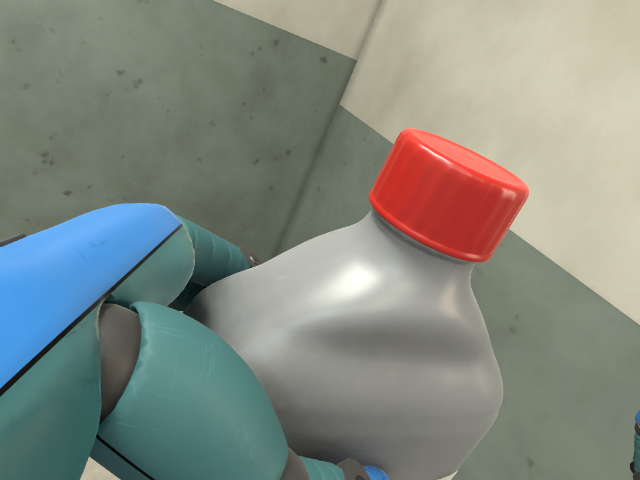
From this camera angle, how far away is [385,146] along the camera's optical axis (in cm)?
179.0

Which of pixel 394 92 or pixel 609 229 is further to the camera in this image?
pixel 394 92

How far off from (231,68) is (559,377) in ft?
5.02

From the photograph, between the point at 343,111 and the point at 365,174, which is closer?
the point at 365,174

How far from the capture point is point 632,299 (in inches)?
40.53

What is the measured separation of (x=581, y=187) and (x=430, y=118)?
1.987 feet

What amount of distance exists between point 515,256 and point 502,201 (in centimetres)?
126.5

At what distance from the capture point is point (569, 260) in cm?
115.5

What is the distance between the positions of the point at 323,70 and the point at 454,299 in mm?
1988

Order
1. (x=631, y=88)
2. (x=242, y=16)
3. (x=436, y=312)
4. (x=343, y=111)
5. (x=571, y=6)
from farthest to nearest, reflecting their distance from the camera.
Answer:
(x=343, y=111), (x=242, y=16), (x=571, y=6), (x=631, y=88), (x=436, y=312)

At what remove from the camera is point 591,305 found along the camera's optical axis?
1.10 meters

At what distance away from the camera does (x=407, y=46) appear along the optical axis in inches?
69.00

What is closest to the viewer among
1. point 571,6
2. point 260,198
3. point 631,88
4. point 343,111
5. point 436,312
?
point 436,312

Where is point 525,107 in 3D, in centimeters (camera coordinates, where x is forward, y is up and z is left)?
(130.6, 37.4, -58.0)

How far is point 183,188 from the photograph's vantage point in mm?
2001

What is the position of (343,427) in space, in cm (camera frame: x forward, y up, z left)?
(13.0, -5.3, -0.7)

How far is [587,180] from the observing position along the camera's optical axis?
1.14 m

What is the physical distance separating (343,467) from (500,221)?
77 millimetres

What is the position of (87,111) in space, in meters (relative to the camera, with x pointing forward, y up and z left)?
(1.678, 0.466, 0.843)

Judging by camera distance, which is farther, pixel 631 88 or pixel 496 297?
pixel 496 297

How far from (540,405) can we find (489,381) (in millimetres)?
1197

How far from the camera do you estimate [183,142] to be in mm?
1890

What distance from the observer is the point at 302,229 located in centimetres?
223.4
